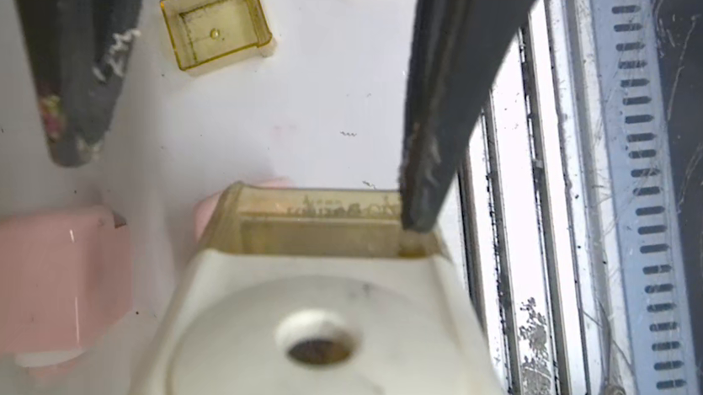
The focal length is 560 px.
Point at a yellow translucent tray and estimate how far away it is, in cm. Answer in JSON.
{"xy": [215, 18], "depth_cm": 36.2}
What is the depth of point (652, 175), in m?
0.356
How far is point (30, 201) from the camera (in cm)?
35.5
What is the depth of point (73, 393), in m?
0.348
